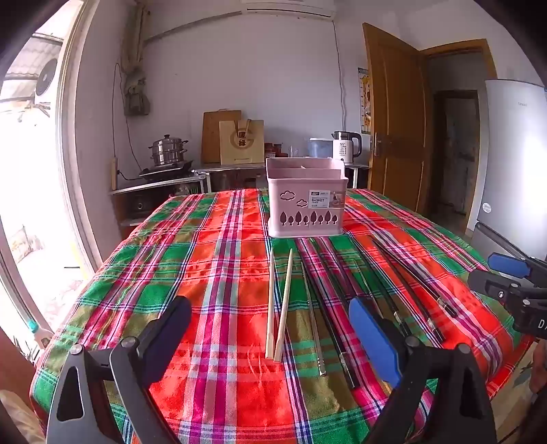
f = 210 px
I'm curious how wide the pink plastic basket seen at (306, 188) is. Approximately 13.9 cm.
Now find how far the plaid cloth seen at (204, 247) is from the pink plastic basket seen at (306, 188). Approximately 20.7 cm.
The white kettle seen at (342, 144) — depth? Approximately 124.8 cm.
